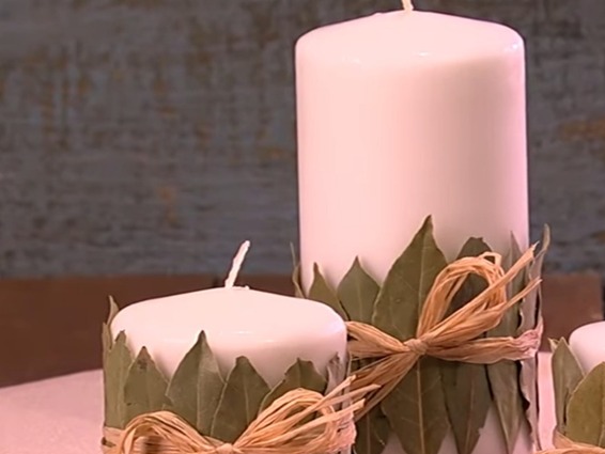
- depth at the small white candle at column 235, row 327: 628 millimeters
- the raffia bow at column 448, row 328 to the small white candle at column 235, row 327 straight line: 98 millimeters
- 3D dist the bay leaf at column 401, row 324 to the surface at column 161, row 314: 99 millimeters
